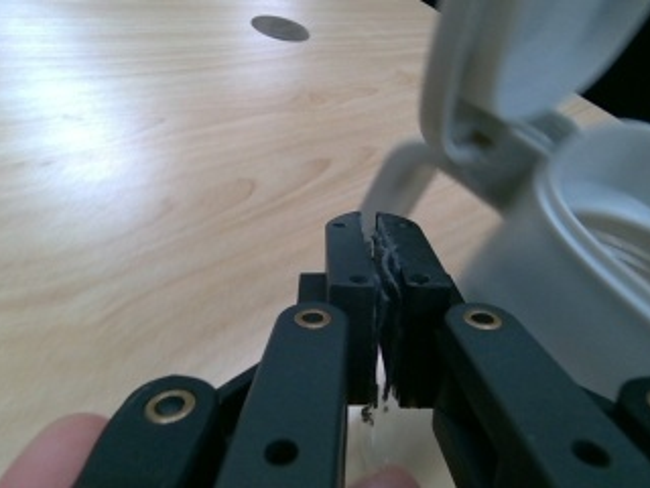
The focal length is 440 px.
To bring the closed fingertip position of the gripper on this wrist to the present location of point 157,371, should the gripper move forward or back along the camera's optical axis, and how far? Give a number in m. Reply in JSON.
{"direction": "forward", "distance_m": 0.030}

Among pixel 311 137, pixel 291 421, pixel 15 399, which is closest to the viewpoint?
pixel 291 421

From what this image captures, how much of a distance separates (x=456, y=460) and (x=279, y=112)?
0.776 feet

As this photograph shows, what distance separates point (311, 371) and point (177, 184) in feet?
0.53

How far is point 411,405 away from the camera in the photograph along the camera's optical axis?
0.09 metres

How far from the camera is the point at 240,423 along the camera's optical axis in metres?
0.05

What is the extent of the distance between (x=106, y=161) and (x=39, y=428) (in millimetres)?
122

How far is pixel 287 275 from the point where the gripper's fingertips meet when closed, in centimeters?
7.6

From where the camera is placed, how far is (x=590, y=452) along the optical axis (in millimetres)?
50

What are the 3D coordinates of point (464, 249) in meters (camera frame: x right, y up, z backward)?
(0.070, -0.003, -0.223)

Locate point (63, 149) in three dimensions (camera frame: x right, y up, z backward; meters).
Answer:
(-0.120, 0.043, -0.201)

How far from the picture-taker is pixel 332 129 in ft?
0.90

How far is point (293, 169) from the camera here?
0.769 feet

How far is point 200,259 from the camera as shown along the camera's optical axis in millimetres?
177

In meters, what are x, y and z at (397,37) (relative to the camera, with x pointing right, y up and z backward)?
(0.070, 0.200, -0.425)

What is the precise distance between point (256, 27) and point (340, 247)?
31.6cm

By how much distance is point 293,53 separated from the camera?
337 mm

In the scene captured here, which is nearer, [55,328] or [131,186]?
[55,328]

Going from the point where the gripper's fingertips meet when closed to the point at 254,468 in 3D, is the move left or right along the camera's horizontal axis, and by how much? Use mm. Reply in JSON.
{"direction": "left", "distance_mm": 18}

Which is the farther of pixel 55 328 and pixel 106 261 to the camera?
pixel 106 261

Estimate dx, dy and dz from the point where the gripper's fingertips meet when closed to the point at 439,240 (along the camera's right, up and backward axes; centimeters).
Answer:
(4.8, 0.4, -11.2)

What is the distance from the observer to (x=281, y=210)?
20.9 centimetres

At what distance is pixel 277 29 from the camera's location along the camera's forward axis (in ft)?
1.19

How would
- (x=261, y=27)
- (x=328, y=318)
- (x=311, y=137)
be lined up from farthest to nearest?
(x=261, y=27) > (x=311, y=137) > (x=328, y=318)

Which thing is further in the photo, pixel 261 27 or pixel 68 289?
pixel 261 27

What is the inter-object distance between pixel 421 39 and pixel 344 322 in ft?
1.42

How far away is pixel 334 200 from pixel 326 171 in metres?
0.02
